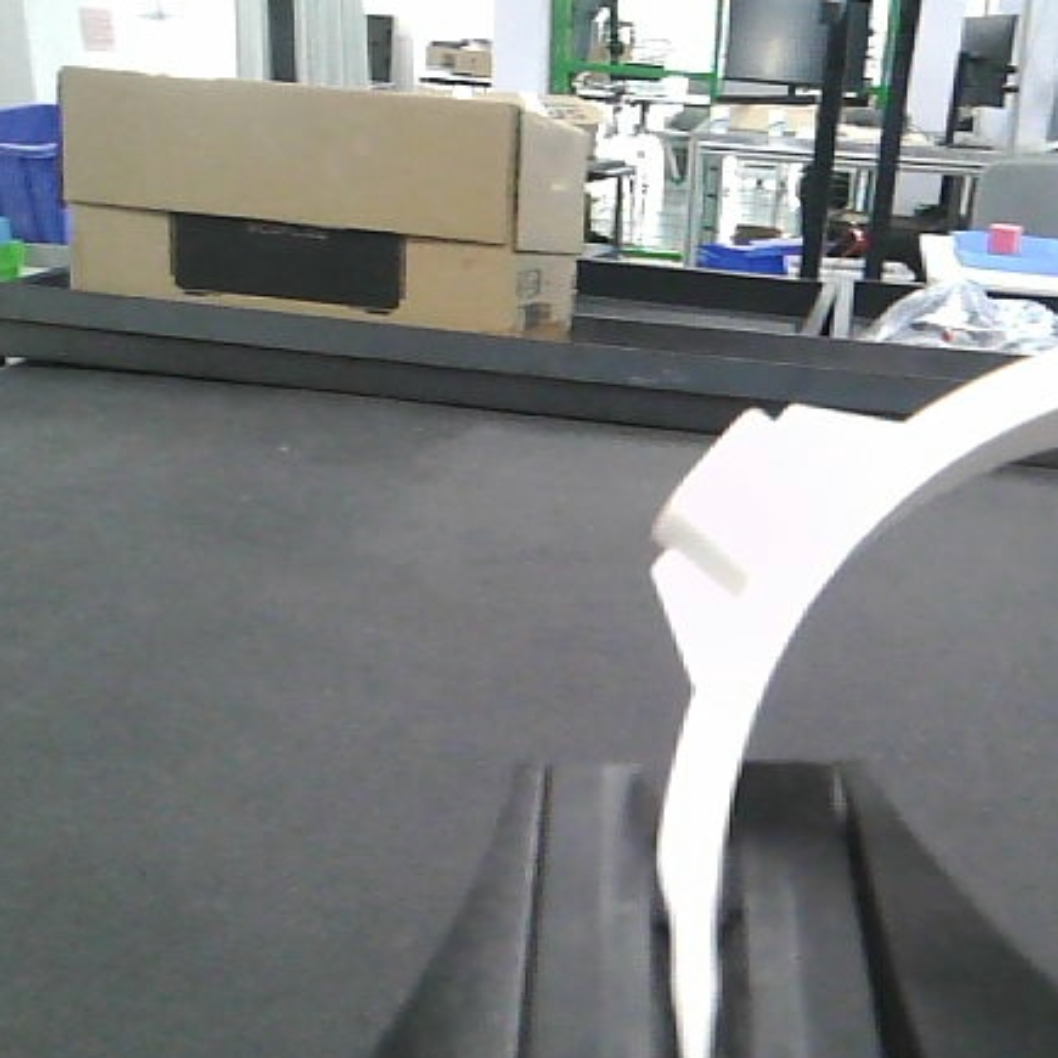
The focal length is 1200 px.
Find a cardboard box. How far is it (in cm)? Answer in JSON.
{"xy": [412, 210], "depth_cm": 115.7}
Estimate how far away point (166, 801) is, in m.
0.599
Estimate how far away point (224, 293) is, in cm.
121.5
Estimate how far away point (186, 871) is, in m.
0.553
